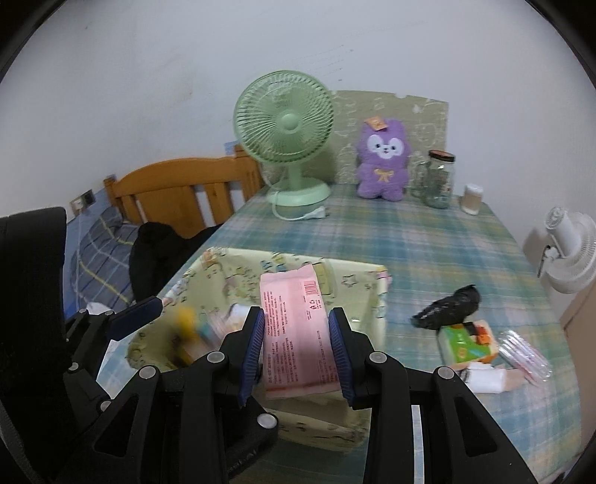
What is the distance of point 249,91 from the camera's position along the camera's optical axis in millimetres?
356

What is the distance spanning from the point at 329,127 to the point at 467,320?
0.443 meters

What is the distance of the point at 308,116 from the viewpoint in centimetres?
40.0

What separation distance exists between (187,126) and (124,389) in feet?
2.771

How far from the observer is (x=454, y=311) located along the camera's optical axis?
0.216 m

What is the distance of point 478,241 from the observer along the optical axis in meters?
0.369

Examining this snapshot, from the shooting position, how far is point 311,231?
451 mm

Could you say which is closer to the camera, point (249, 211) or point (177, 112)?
point (249, 211)

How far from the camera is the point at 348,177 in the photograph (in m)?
0.638

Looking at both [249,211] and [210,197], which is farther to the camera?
[210,197]

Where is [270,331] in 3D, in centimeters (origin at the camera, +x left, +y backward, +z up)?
(1.4, -12.0, -4.1)

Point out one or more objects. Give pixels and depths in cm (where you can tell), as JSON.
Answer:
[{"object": "clear packet", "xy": [525, 355]}, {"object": "small cotton-swab tub", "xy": [472, 199], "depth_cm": 44.3}, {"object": "green desk fan", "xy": [287, 137], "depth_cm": 41.8}, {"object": "white roll", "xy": [484, 379]}, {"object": "glass jar", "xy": [439, 179]}, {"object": "black bag", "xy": [447, 307], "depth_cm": 21.8}]

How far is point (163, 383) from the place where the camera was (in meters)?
0.065

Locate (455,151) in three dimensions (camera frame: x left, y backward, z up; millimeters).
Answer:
(-449, -484, 296)

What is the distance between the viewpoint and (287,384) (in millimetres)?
100

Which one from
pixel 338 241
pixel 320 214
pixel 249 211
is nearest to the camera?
pixel 338 241

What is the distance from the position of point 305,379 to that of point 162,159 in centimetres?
96.1

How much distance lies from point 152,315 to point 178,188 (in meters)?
0.787
